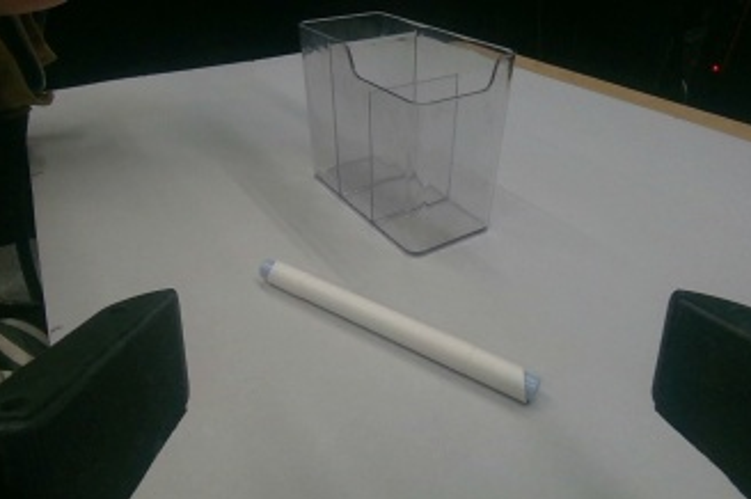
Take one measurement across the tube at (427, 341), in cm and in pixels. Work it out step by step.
True size ~ 14.5 cm
Edge pixels: (262, 263), (538, 393)
Apparent size = sqrt((538 - 262)**2 + (393 - 263)**2) = 305 px
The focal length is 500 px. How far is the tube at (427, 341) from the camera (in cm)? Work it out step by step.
Distance = focal length * true size / apparent size = 500 * 14.5 / 305 = 23.8 cm
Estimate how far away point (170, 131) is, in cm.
43.6
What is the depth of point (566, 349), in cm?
22.3
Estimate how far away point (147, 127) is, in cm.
44.2
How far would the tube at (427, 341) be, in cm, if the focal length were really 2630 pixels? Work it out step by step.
Distance = focal length * true size / apparent size = 2630 * 14.5 / 305 = 125.0 cm
